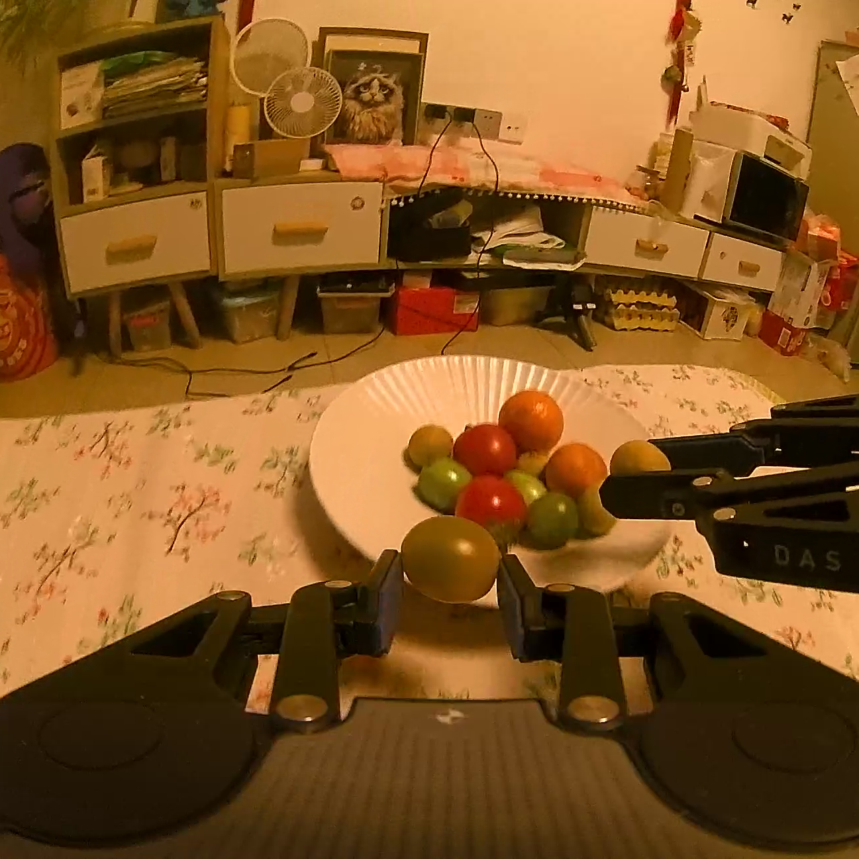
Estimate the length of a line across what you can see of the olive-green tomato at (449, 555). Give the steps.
True span ~ 2.6 cm
Edge pixels: (440, 600), (458, 517)
Apparent span = sqrt((458 - 440)**2 + (600 - 517)**2) = 85 px
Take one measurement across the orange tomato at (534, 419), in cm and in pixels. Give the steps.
True span ~ 3.5 cm
Edge pixels: (512, 437), (557, 403)
Apparent span = sqrt((557 - 512)**2 + (437 - 403)**2) = 56 px
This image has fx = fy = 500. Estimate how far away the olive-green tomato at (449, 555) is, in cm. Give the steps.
Distance from the camera = focal length * true span / apparent span = 500 * 2.6 / 85 = 15.3 cm
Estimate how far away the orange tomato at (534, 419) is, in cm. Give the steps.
Distance from the camera = focal length * true span / apparent span = 500 * 3.5 / 56 = 31.2 cm
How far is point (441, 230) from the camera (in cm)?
107.5
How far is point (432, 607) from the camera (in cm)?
23.7
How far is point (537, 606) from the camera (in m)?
0.11
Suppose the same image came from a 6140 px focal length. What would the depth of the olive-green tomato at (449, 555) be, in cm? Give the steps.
Distance from the camera = focal length * true span / apparent span = 6140 * 2.6 / 85 = 187.8 cm
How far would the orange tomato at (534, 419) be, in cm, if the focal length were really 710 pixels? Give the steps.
Distance from the camera = focal length * true span / apparent span = 710 * 3.5 / 56 = 44.4 cm
